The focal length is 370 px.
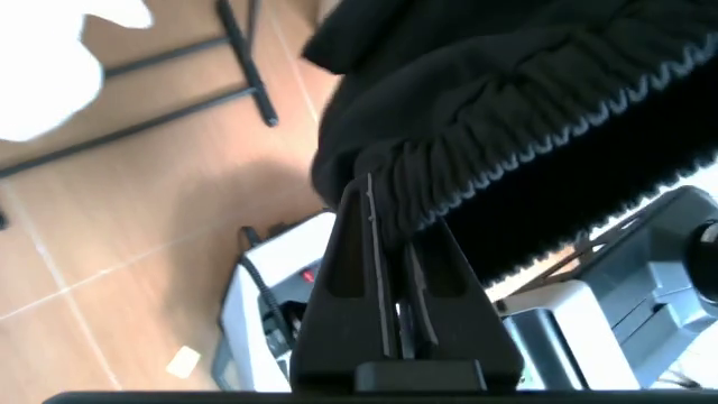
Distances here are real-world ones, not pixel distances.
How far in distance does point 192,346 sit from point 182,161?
1.696 ft

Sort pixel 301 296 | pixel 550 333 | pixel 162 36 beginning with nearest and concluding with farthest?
pixel 550 333
pixel 301 296
pixel 162 36

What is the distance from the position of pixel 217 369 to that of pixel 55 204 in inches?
23.66

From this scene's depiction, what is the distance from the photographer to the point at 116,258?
0.966m

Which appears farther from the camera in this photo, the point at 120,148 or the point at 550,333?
the point at 120,148

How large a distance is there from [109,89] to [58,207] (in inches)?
13.32

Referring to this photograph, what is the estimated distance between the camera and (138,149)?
3.308 feet

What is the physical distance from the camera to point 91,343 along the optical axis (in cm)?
93.0

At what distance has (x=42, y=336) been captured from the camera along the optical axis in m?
0.900

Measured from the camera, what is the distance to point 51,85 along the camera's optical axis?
0.590 meters

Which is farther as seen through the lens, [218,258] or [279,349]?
[218,258]

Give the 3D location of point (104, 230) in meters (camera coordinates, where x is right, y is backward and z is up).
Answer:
(-0.666, -0.966, -0.076)

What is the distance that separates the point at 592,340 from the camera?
348 millimetres

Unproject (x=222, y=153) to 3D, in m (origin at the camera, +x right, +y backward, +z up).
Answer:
(-0.390, -1.074, 0.143)

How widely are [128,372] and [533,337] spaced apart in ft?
3.346

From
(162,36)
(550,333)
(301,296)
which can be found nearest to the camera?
(550,333)

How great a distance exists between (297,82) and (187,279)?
26.42 inches

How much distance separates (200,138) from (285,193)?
29.0cm

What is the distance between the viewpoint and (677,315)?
1.287ft

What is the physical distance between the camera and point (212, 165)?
3.493 feet

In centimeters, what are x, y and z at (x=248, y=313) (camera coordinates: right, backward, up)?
(-23.2, -79.2, -24.2)

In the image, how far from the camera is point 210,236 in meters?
1.045
